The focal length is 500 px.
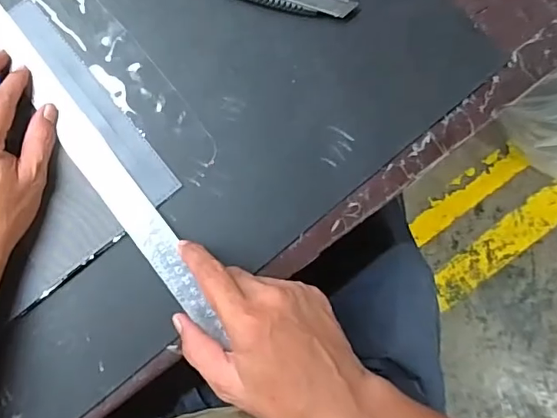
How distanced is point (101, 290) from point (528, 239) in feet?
3.775

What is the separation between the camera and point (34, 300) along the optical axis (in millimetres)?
380

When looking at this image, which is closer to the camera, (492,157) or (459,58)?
(459,58)

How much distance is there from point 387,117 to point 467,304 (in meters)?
0.934

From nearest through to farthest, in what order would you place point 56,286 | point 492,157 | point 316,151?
1. point 56,286
2. point 316,151
3. point 492,157

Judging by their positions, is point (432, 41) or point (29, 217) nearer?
point (29, 217)

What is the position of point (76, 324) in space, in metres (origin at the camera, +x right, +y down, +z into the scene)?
(-0.159, 0.089, 0.389)

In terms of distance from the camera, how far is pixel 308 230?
42.0 cm

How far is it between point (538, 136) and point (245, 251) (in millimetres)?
996

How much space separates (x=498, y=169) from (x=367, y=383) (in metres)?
1.070

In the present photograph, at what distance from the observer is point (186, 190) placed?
405 mm

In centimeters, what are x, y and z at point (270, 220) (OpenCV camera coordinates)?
(-0.9, 0.7, 41.3)

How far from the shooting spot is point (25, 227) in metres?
0.366

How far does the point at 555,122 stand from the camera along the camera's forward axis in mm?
1145

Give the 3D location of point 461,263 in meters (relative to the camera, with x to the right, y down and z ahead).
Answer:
(0.406, 0.111, 1.264)

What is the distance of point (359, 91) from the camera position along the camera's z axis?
0.438 m

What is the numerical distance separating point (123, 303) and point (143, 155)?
11.8 centimetres

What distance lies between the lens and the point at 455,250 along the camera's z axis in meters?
1.262

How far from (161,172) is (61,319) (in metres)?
0.137

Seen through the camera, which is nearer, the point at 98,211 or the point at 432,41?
the point at 98,211

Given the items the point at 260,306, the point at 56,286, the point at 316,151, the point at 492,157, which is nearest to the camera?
the point at 260,306

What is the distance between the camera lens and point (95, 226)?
38.7 centimetres

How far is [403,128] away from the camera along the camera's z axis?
1.431ft
